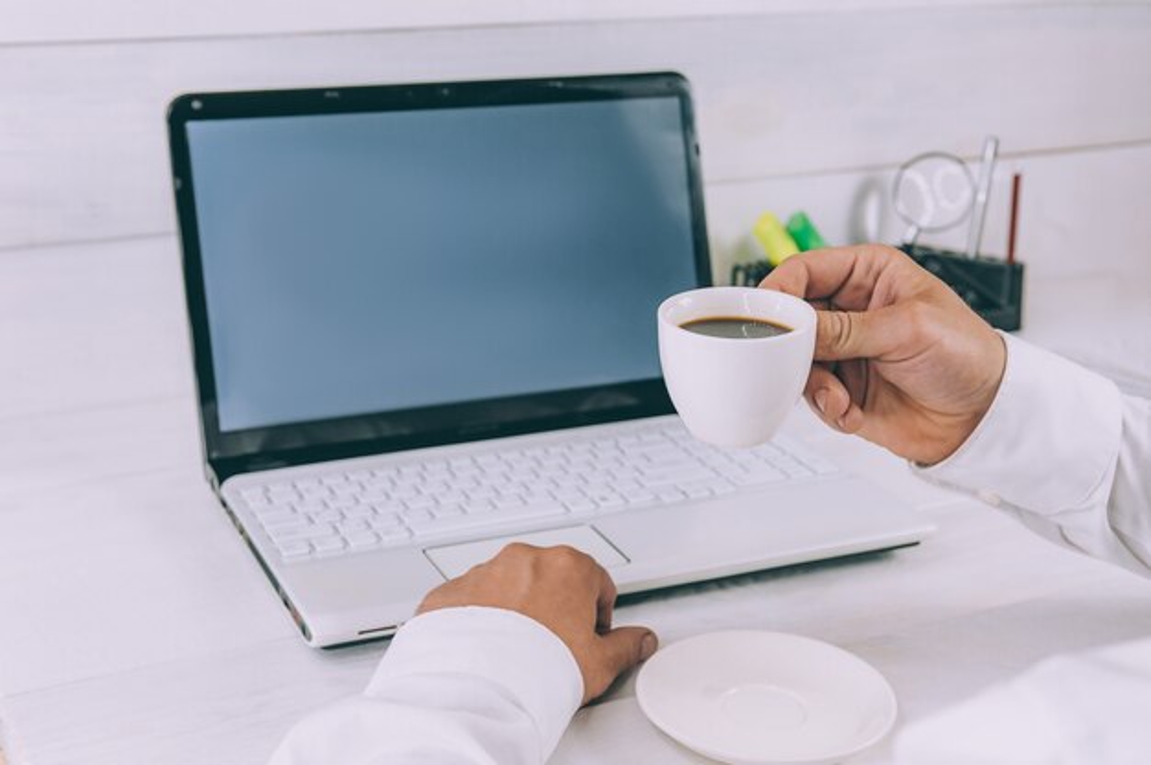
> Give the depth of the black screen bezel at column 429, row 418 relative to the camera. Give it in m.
approximately 1.24 metres
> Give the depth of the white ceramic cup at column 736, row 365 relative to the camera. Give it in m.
approximately 0.96 metres
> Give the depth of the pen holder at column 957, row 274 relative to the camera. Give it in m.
approximately 1.47 metres
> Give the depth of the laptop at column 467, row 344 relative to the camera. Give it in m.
approximately 1.25 metres
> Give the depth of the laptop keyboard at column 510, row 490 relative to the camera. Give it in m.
approximately 1.16 metres
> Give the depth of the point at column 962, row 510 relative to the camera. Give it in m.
approximately 1.17 metres
